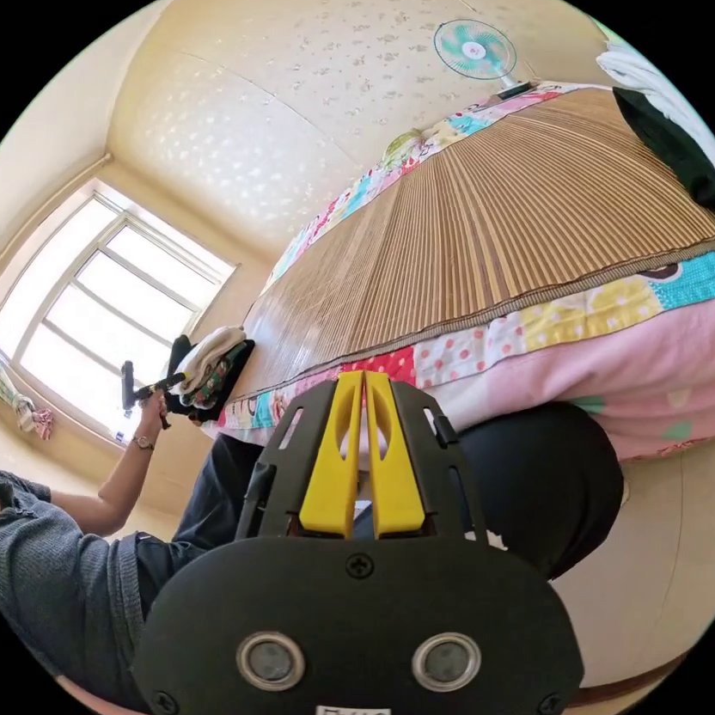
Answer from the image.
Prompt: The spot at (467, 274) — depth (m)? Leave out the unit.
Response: 0.282

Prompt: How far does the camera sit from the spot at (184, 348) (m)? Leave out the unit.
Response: 1.005

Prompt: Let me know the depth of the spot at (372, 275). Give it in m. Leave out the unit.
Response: 0.476

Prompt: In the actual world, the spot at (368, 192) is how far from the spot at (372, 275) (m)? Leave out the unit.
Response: 0.927

